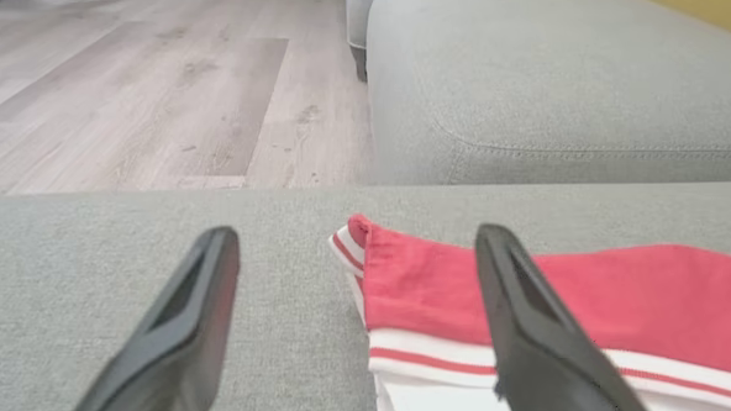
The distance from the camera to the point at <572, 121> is 58.1 centimetres.
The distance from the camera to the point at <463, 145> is 57.8 centimetres.
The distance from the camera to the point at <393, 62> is 93.2 centimetres.
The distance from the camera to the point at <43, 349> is 24.2 centimetres.
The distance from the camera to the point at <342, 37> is 225.7 centimetres.
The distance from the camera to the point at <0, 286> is 28.2 centimetres.
